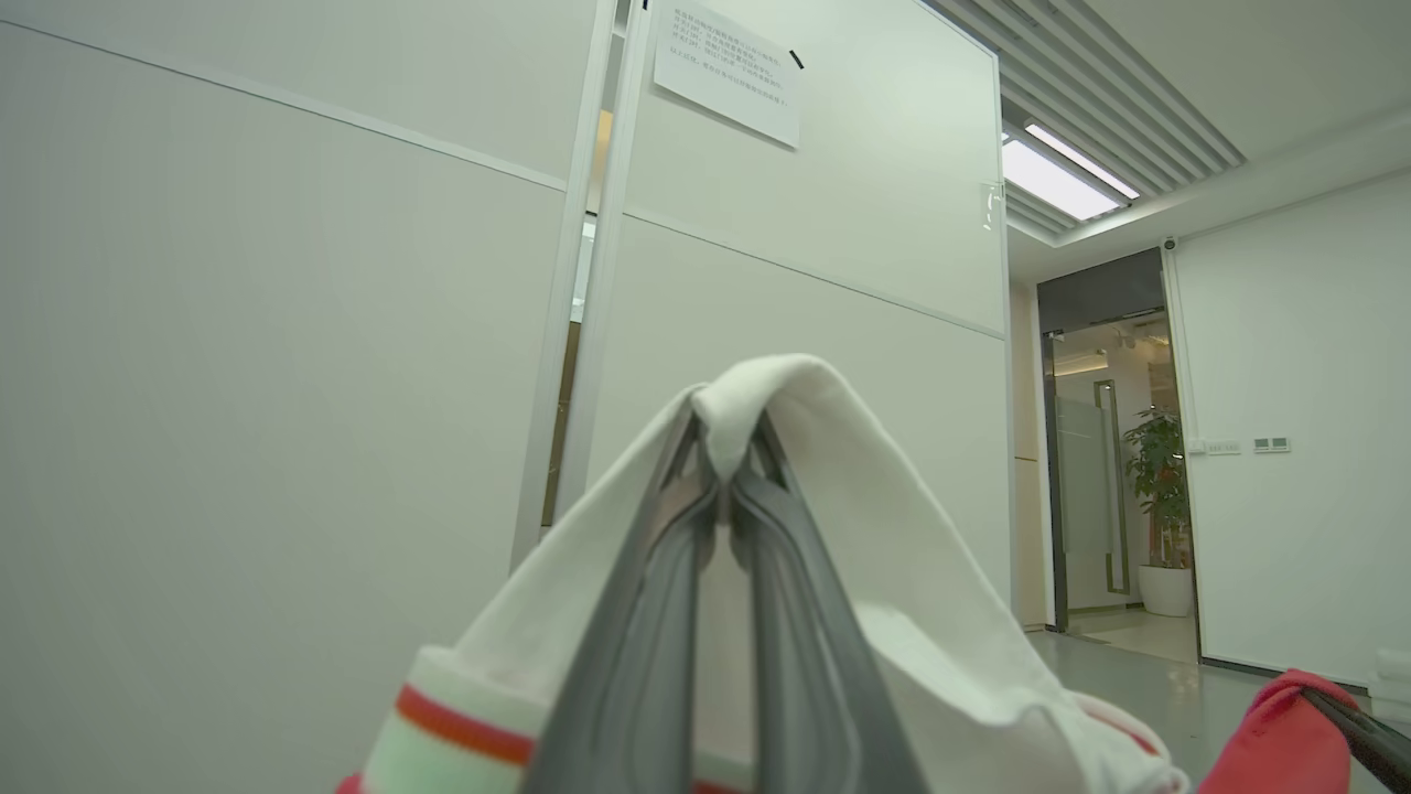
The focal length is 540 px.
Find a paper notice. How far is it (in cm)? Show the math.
Location: (726, 73)
Edge pixels: (654, 33), (799, 102)
Size in the image = sqrt((799 - 654)^2 + (102 - 33)^2) = 161 px
Actual size ≈ 29.0 cm
Depth = focal length * actual size / size in the image = 540 * 29.0 / 161 = 97.3 cm
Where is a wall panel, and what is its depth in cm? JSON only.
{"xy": [277, 332], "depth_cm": 58.1}
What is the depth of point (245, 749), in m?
0.522
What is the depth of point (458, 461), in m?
0.659
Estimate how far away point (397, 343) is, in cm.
63.8
